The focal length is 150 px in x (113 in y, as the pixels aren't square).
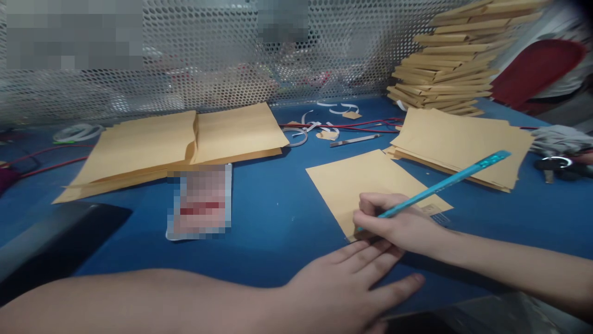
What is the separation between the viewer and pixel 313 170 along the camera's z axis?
0.291 m

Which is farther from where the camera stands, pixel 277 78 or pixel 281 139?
pixel 277 78

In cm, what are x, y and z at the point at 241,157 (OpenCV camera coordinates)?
(-12.6, -2.1, 30.4)

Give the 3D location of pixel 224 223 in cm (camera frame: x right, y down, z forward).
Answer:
(-12.2, 12.0, 23.1)

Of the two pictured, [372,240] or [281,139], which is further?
[281,139]

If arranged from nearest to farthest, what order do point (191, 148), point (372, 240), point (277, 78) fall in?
point (372, 240)
point (191, 148)
point (277, 78)

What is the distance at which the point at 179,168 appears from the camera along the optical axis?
276mm

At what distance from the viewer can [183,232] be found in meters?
0.231

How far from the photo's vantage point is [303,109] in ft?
1.546

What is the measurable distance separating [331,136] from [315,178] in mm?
166

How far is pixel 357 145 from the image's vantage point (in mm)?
340

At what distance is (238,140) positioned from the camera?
0.350m

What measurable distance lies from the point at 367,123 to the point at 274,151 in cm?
26.5

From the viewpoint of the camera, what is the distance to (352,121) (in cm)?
41.4

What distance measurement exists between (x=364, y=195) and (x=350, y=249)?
0.302 feet

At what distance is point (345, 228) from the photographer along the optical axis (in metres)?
0.216

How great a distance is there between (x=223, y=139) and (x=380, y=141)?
369mm

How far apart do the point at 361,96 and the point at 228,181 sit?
53.4cm

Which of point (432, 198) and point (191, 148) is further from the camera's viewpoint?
point (191, 148)

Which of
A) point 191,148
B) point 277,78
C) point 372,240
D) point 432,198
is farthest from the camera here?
point 277,78

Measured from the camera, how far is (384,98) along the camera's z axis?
1.647ft

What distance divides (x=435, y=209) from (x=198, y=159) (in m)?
0.444

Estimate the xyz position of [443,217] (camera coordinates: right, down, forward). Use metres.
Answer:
(0.208, 0.103, 0.224)
